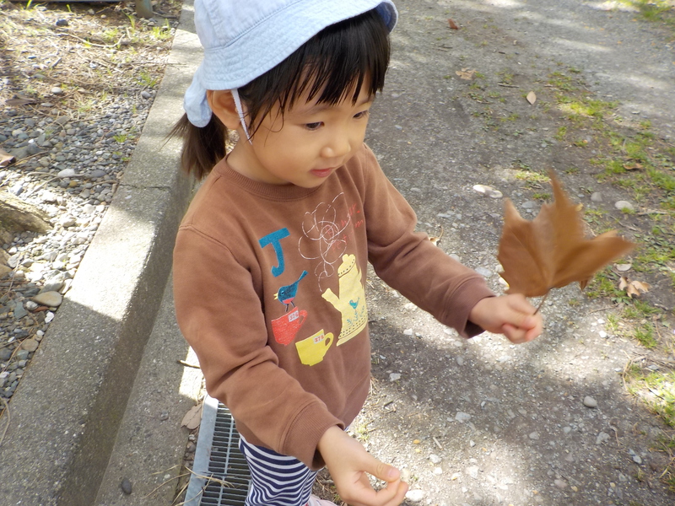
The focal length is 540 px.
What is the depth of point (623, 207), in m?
3.010
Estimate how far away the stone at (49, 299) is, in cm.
210.4
